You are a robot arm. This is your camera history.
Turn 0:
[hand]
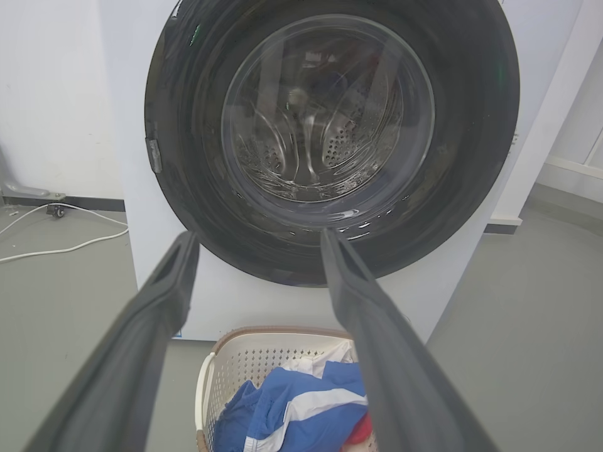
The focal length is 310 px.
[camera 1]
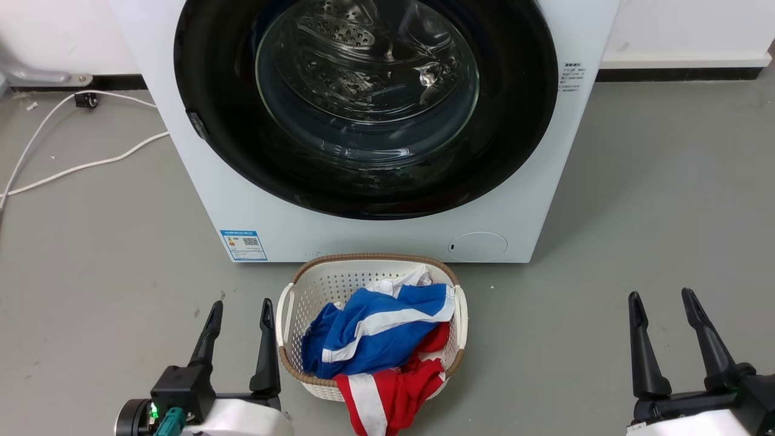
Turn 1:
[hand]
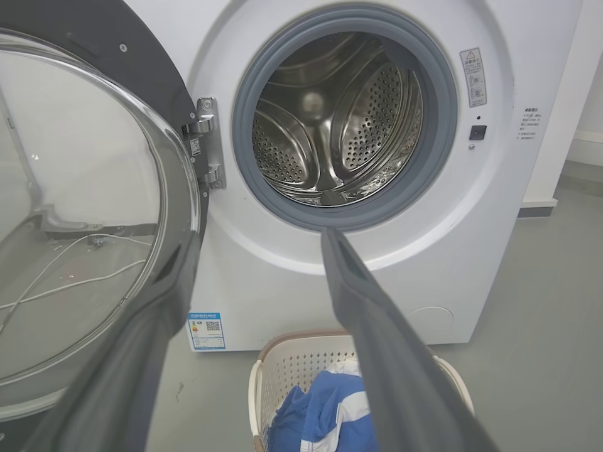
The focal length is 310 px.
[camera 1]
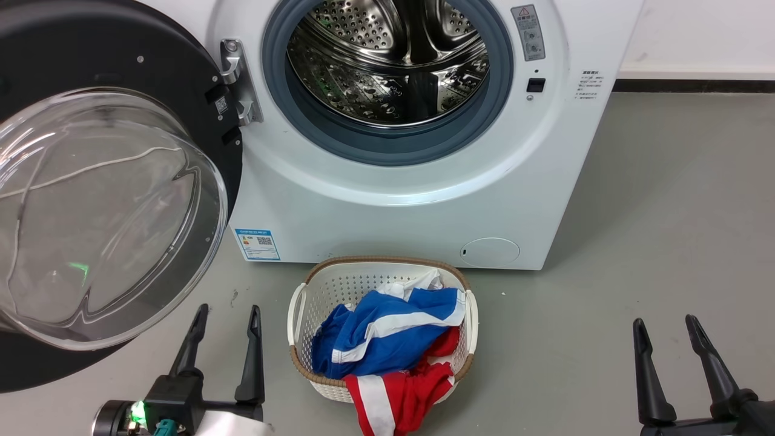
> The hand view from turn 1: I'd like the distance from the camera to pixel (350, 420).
Approx. 46.4 centimetres.
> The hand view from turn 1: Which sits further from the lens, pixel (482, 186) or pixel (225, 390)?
Pixel (225, 390).
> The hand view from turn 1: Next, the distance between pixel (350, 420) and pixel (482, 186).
Approx. 42.0 centimetres.
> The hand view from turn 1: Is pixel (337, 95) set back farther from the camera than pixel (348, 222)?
Yes.
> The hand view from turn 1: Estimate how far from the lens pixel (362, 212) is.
Approx. 54.8 centimetres.
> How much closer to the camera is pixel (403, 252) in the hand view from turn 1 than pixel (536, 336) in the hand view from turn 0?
25.5 centimetres.
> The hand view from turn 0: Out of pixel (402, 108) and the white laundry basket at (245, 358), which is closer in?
Pixel (402, 108).
